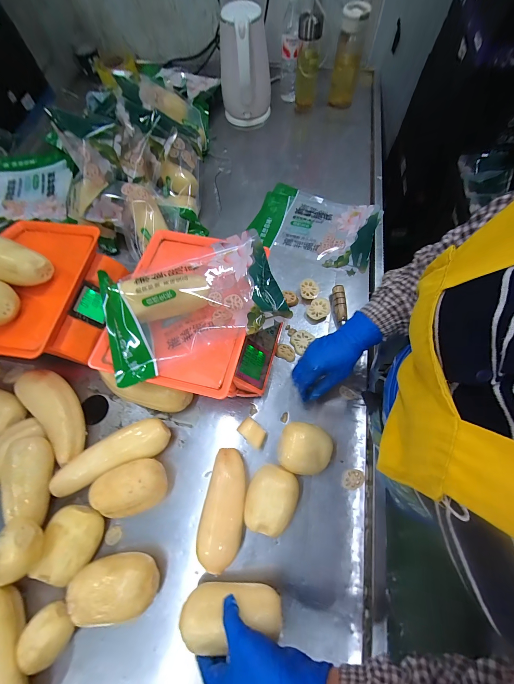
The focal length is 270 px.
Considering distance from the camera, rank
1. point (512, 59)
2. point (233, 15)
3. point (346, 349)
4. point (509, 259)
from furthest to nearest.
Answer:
1. point (233, 15)
2. point (512, 59)
3. point (346, 349)
4. point (509, 259)

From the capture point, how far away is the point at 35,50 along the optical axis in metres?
1.155

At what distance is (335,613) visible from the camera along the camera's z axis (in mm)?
384

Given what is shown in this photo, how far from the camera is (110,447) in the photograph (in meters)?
0.446

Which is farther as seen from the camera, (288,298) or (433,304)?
(288,298)

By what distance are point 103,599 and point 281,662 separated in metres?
0.244

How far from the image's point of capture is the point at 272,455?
1.582 ft

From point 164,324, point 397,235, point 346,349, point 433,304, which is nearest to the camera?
point 433,304

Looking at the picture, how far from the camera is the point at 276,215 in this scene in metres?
0.714

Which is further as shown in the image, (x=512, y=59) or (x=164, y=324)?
(x=512, y=59)

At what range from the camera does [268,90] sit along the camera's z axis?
0.903m

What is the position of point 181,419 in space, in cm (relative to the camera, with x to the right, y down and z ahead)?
(-14.3, 15.0, 51.1)

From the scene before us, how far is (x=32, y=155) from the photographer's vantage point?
0.826 metres

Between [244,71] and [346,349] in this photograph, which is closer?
[346,349]

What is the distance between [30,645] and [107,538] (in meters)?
0.127

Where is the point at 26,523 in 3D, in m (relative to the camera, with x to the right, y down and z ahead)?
(-0.314, 0.250, 0.366)

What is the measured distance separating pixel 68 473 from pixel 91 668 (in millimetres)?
269

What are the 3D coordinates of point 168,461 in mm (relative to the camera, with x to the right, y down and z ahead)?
(-160, 219, 487)

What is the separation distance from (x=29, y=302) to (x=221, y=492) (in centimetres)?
48.5

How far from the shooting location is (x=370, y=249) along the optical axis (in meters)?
0.622

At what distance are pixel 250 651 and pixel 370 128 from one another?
44.23 inches

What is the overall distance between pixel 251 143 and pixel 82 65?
2.680 ft

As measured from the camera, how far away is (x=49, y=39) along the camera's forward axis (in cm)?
112.0
